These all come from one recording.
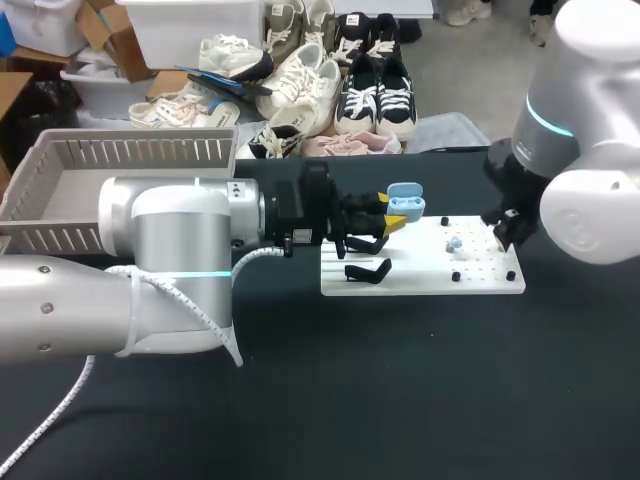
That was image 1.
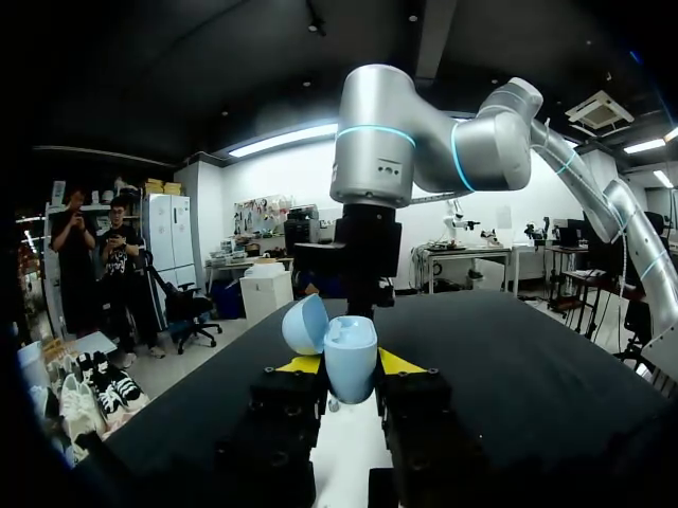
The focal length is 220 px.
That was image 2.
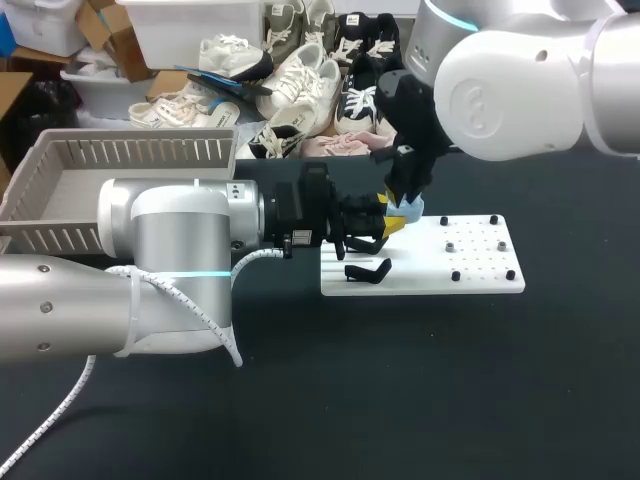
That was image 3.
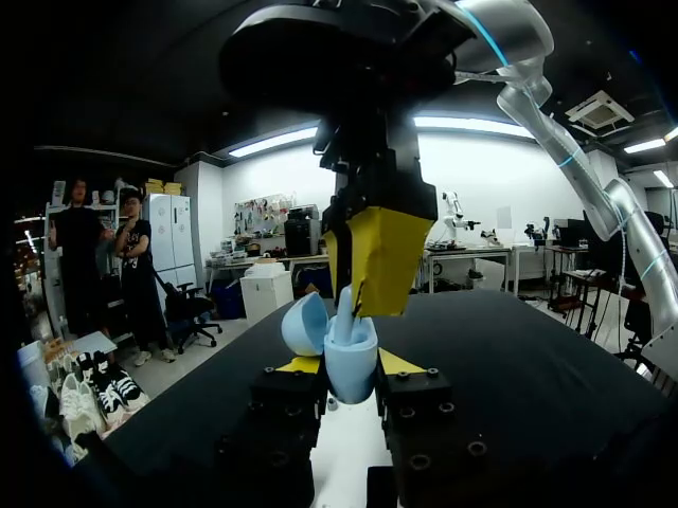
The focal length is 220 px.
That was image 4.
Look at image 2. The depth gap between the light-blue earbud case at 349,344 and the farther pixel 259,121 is 8 ft.
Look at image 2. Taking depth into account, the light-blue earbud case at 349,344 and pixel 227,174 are 14 ft apart.
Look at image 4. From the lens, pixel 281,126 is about 9 ft away.
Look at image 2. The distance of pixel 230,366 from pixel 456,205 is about 9 ft.
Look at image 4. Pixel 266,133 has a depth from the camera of 9 ft.
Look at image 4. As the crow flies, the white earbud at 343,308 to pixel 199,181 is 13 ft.
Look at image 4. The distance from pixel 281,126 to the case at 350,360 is 12 ft.
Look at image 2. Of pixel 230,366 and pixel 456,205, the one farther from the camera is pixel 456,205.
